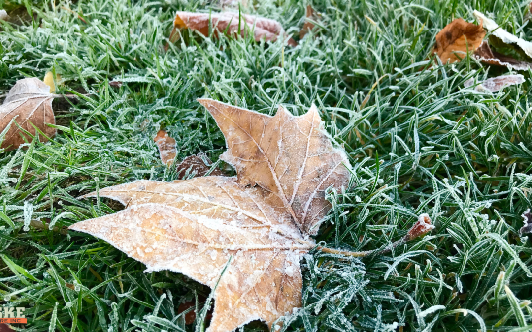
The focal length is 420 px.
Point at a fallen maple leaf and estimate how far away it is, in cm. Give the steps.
Position in the image: (230, 24)
Endpoints: (174, 19), (294, 41)
Size in the image = √((294 - 174)² + (41 - 19)²) = 122 px
True size ≈ 12.1 cm
Depth = focal length · true size / size in the image = 420 · 12.1 / 122 = 41.7 cm
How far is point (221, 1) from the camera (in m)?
0.465
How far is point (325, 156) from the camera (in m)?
0.279
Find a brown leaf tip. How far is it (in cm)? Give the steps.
Position in the image: (165, 147)
Endpoints: (160, 130), (171, 164)
Size in the image = √((171 - 160)² + (164 - 130)²) = 36 px
True size ≈ 2.8 cm
Depth = focal length · true size / size in the image = 420 · 2.8 / 36 = 32.7 cm
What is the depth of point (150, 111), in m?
0.345
